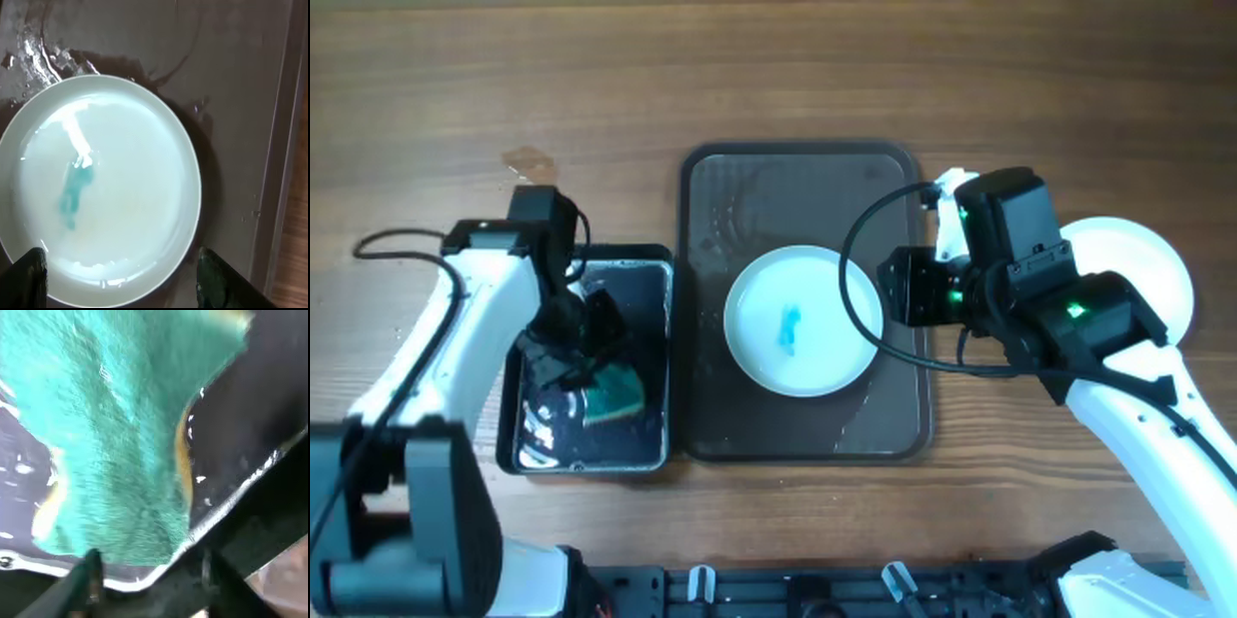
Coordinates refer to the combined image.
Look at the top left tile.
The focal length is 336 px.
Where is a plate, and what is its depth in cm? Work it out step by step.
Position in the image: (103, 199)
Endpoints: (16, 113), (177, 266)
Size in pixels = √((177 - 16)² + (266 - 113)²) = 222 px
True size ≈ 18.8 cm
Depth = focal length × true size / size in pixels = 336 × 18.8 / 222 = 28.5 cm
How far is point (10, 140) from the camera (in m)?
0.306
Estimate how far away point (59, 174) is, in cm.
29.8
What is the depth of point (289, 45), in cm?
24.5
